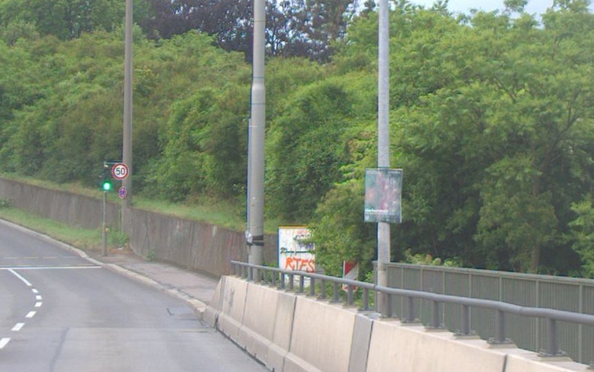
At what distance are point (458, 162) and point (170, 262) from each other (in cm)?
2966

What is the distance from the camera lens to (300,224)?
59.9 metres

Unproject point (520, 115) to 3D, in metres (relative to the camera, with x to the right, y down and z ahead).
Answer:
(3.99, -1.24, 43.09)

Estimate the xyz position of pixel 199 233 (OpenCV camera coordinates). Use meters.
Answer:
(-3.11, 1.52, 76.83)

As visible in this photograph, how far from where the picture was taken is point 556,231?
43662 mm

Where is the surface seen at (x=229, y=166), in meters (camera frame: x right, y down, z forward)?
(-2.12, -0.63, 75.17)

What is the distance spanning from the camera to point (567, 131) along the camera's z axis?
44.5 m

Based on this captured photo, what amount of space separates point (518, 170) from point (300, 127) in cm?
1735

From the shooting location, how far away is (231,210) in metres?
72.6

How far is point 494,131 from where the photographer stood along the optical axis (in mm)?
44661

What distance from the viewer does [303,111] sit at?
62.6 metres

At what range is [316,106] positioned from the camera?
62.8 m

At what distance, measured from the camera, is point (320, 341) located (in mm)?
24576

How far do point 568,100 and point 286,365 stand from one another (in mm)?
17339

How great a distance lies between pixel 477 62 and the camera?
4403 centimetres
